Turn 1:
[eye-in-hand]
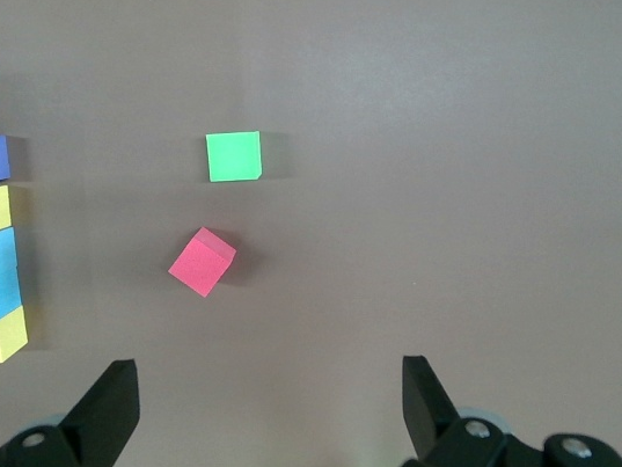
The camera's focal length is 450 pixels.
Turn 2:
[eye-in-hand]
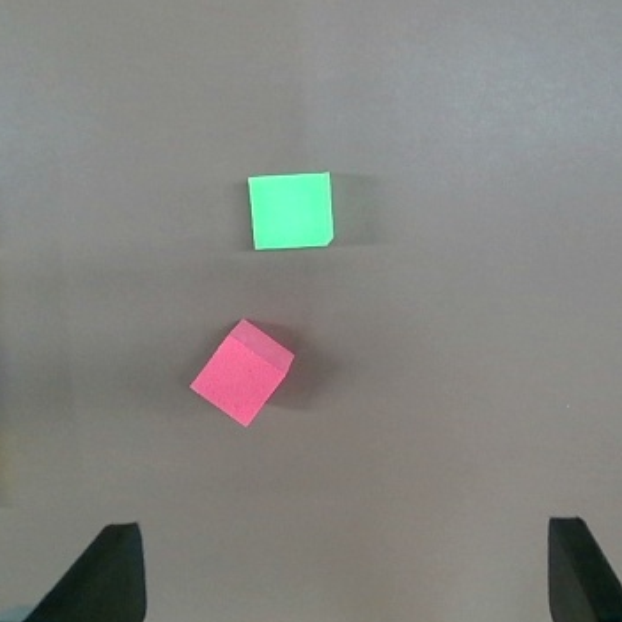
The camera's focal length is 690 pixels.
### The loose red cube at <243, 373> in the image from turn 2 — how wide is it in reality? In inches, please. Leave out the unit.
2.4

